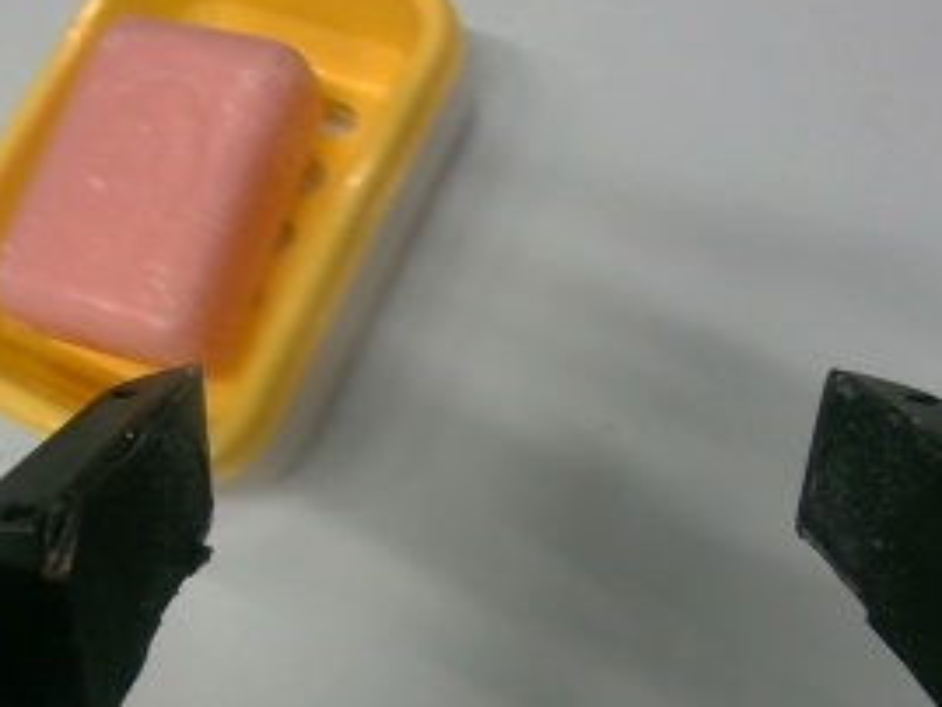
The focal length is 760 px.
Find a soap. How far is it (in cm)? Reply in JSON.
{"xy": [155, 187], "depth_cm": 16.1}
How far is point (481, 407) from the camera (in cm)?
18.0
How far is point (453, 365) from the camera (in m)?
0.184
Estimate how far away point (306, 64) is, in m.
0.171
